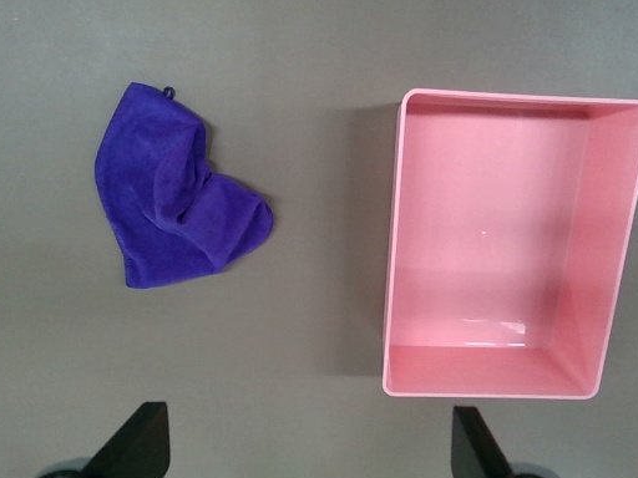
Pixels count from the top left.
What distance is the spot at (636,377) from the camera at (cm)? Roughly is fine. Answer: 62 cm
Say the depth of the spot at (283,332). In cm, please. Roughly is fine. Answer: 62 cm
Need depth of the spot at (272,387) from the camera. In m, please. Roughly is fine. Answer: 0.64 m
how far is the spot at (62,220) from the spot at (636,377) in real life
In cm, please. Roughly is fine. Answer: 76 cm
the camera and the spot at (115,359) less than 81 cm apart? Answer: Yes
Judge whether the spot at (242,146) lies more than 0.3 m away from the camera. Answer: Yes
